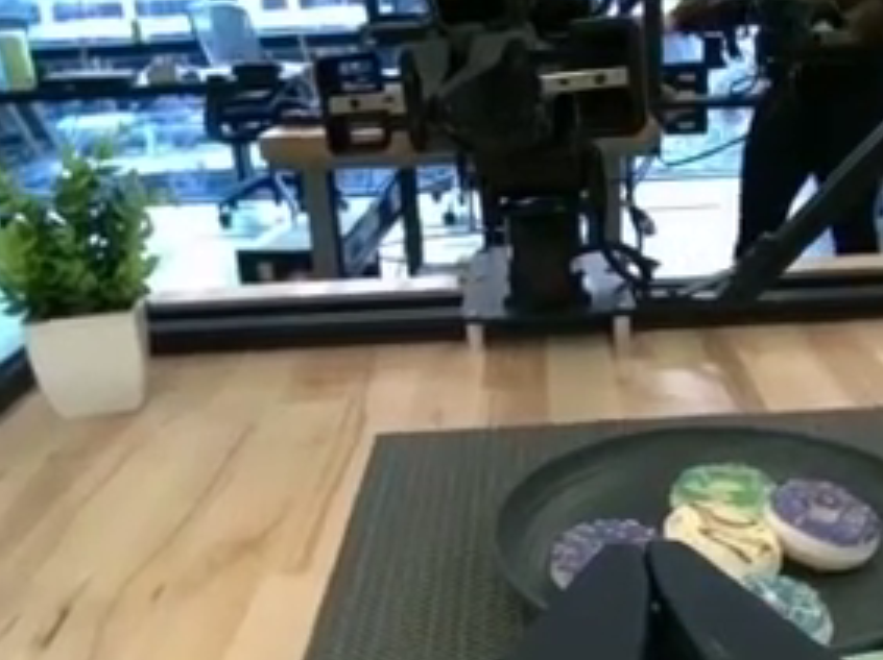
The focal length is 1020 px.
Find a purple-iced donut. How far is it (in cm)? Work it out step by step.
Position in the image: (825, 520)
Edges: (774, 525), (881, 525)
Span in the image = 881 - 774 = 107 px
True span ~ 4.5 cm
Distance from the camera = focal length * true span / span in the image = 1020 * 4.5 / 107 = 42.9 cm
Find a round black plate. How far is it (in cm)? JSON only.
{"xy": [609, 480], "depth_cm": 49.1}
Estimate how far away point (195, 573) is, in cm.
46.0
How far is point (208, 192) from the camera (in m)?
3.831
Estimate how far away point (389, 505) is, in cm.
51.4
